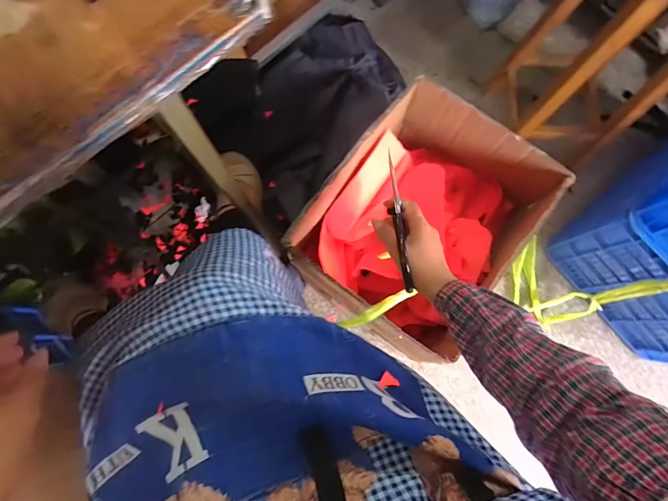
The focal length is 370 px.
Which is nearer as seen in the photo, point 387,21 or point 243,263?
point 243,263

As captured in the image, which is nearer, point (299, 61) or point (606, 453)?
point (606, 453)

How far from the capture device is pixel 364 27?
1078mm

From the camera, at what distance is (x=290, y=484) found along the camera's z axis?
0.346 metres

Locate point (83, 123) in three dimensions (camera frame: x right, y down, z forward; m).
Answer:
(-0.176, -0.089, 0.258)

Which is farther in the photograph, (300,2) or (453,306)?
(300,2)

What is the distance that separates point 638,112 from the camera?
2.742 ft

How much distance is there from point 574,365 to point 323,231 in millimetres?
475

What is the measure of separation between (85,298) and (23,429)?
1.756 feet

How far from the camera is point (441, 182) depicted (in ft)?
2.141

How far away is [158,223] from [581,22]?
1375 mm

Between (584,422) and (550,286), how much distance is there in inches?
31.75

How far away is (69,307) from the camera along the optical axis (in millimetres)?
747

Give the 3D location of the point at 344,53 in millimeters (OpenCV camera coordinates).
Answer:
(31, -571, 1068)

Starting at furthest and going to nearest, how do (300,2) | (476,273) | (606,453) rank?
(300,2), (476,273), (606,453)

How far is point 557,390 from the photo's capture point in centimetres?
34.1

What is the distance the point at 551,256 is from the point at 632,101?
41.0 cm

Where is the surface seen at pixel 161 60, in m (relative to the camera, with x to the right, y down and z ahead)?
(-0.124, -0.137, 0.265)

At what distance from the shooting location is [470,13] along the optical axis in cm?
120.1

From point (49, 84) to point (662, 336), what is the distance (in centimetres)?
116.3

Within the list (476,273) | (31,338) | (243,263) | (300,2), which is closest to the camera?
(243,263)

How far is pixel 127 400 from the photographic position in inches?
13.71

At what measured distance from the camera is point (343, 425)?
35.7cm
